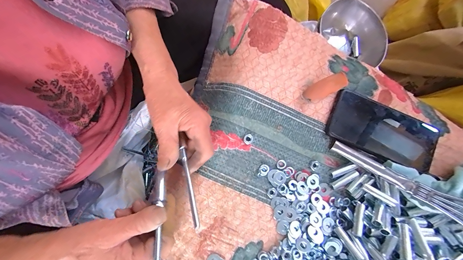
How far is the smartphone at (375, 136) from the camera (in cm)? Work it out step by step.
Edges: (330, 111), (434, 152)
True span across the view ≈ 16.2 cm
Span in the image = √((434 − 330)² + (152 − 111)²) = 112 px
Focal length ≈ 210 px
Distance from the camera = focal length × true span ÷ span in the image = 210 × 16.2 ÷ 112 = 30.4 cm
